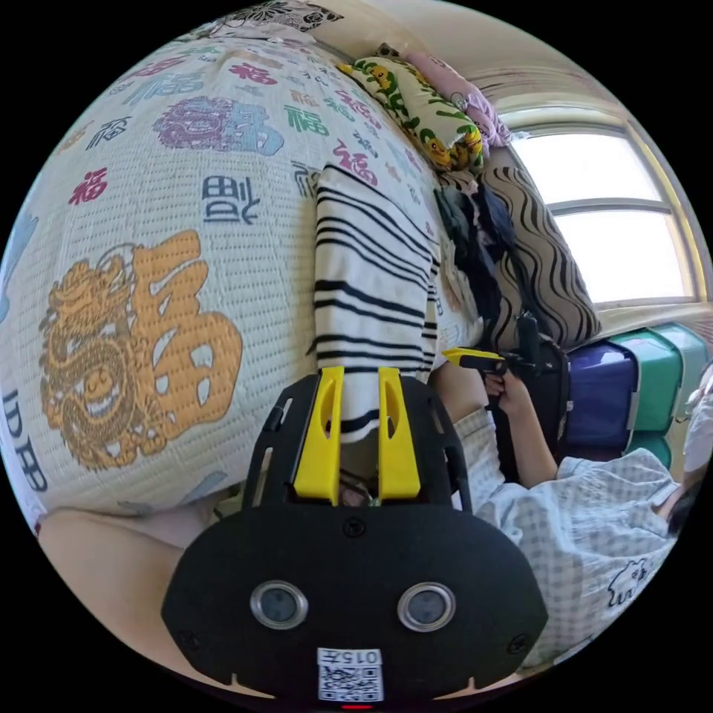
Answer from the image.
Q1. How far into the scene is the spot at pixel x=274, y=518, counting from the camera?
A1. The distance from the camera to the spot at pixel x=274, y=518 is 4.6 cm.

Q2. How far into the scene is the spot at pixel x=245, y=468, counting from the camera?
A2. The distance from the camera to the spot at pixel x=245, y=468 is 17.4 cm.

Q3. How far into the scene is the spot at pixel x=196, y=249, counting from the camera?
A3. The distance from the camera to the spot at pixel x=196, y=249 is 14.0 cm.

Q4. How far into the scene is the spot at pixel x=200, y=500, counting from the camera?
A4. The distance from the camera to the spot at pixel x=200, y=500 is 15.6 cm.

Q5. How far into the scene is the spot at pixel x=465, y=392, counting from the camera?
A5. The distance from the camera to the spot at pixel x=465, y=392 is 49.7 cm.

Q6. How far into the scene is the spot at pixel x=300, y=365, counting from the camera?
A6. The distance from the camera to the spot at pixel x=300, y=365 is 22.0 cm.

